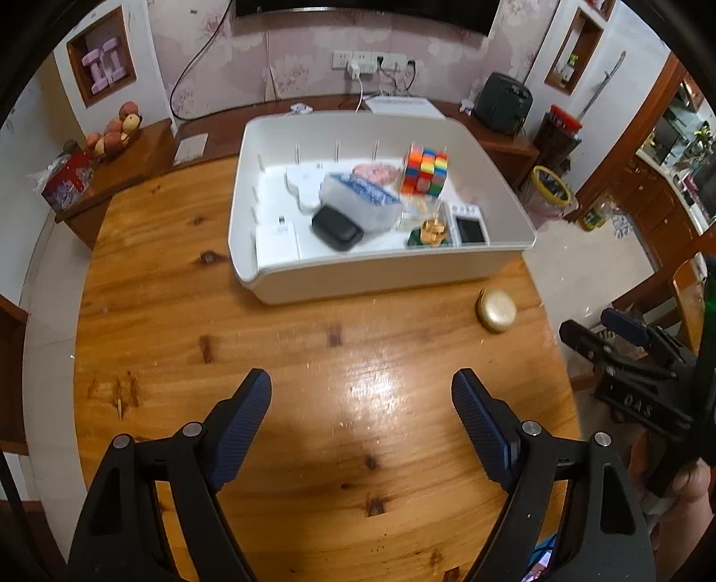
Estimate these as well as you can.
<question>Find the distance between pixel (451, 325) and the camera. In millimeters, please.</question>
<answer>288mm</answer>
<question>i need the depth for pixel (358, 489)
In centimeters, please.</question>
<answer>20.9cm</answer>
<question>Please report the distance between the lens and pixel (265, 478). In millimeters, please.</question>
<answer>203mm</answer>
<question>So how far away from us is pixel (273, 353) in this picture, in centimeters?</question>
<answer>25.4cm</answer>
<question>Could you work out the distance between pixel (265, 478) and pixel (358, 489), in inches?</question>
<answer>3.4in</answer>
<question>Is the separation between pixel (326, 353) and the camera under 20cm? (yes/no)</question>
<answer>no</answer>
